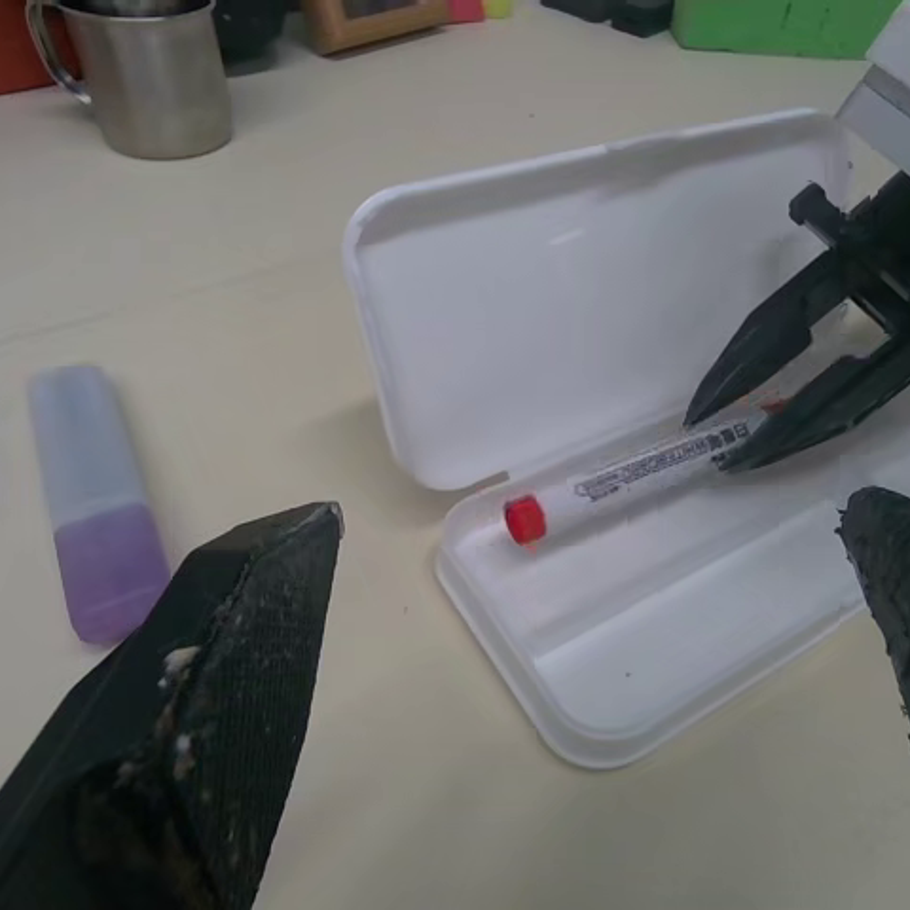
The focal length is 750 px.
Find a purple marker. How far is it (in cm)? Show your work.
Position in the image: (109, 545)
Edge pixels: (50, 512), (145, 494)
Apparent size = sqrt((145 - 50)^2 + (512 - 494)^2) = 97 px
Physical size: about 2.7 cm
Depth = focal length * physical size / apparent size = 750 * 2.7 / 97 = 20.9 cm
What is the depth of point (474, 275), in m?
0.215
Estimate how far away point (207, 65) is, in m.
0.385
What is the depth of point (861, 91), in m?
0.165
